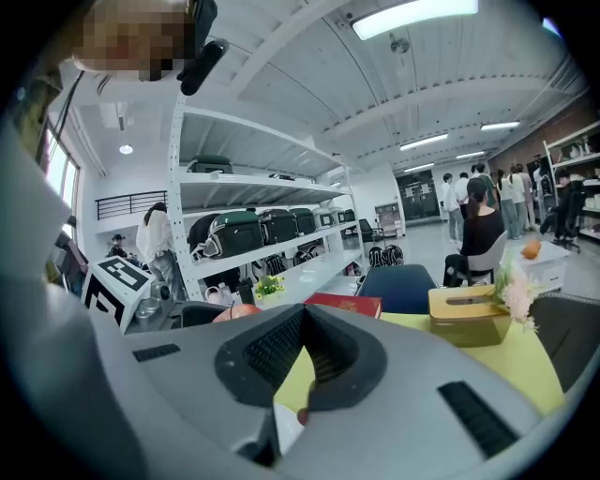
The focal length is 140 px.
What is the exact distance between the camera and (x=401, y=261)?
2283mm

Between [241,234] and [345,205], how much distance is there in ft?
18.036

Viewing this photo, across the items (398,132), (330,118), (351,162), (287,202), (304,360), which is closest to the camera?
(304,360)

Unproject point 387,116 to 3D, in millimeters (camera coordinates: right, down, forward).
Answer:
(1676, -2379, 2064)

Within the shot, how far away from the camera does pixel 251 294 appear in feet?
2.565

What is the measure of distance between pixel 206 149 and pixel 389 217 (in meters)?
5.529

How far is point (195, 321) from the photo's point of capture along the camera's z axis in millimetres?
155

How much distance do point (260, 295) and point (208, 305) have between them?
0.673 metres

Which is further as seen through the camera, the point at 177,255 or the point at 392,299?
the point at 392,299

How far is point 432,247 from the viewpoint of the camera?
2677mm

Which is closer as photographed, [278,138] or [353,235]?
[278,138]

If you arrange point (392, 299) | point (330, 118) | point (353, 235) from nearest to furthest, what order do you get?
point (392, 299), point (330, 118), point (353, 235)

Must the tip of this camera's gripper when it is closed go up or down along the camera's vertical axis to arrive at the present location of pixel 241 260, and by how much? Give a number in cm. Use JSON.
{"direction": "down", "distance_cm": 6.7}

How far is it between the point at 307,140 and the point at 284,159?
1.186m

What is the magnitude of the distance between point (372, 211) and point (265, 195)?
4.956 meters

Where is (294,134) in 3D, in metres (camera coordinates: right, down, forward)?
(-0.156, -1.914, 2.328)

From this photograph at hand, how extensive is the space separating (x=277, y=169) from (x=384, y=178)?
15.407 feet

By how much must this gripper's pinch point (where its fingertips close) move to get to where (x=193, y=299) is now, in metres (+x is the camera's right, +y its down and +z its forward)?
(-0.458, 0.215, 0.379)

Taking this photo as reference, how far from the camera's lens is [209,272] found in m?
0.554

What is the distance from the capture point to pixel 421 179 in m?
4.396

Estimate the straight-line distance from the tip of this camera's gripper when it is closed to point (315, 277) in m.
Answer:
1.261

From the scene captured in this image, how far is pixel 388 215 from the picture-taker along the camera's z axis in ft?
15.654

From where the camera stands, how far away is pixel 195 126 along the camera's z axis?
2.055 feet

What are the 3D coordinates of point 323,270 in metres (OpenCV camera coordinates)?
(0.218, 0.358, 1.458)

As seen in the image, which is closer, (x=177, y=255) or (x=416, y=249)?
(x=177, y=255)

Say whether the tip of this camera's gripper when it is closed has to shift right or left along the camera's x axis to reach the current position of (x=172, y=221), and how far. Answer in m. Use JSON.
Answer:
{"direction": "left", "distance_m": 0.531}

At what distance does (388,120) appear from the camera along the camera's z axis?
218.5cm
